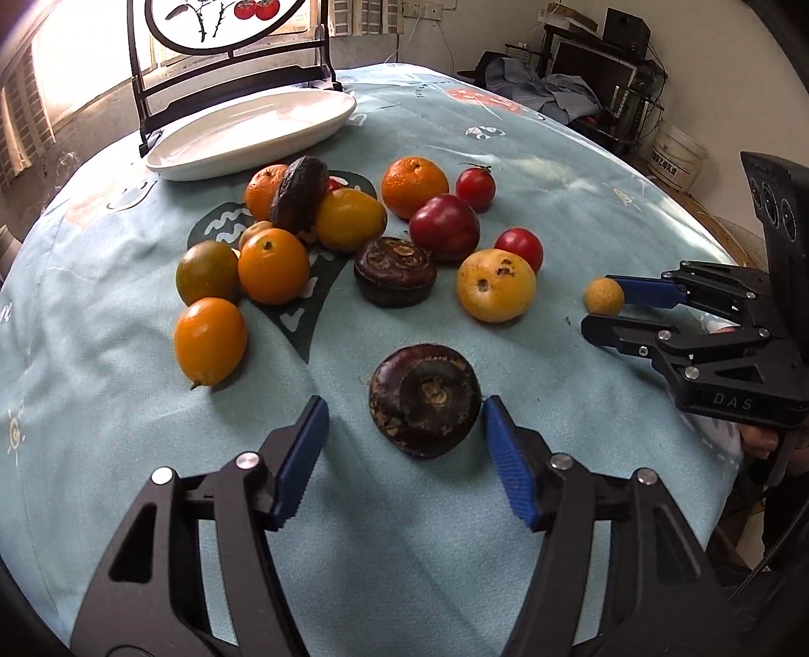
Before I do anything, I need to know how wide the dark wrinkled fruit near <425, 388> is. I'd put it at 4.1cm.
Ranking the dark wrinkled fruit near <425, 388> and the orange near <273, 263> by distance from the camera, which comes out farther? It would be the orange.
Estimate the distance that separates the white plate near <259, 131> and the dark wrinkled fruit near <425, 388>. Straight line: 37.1cm.
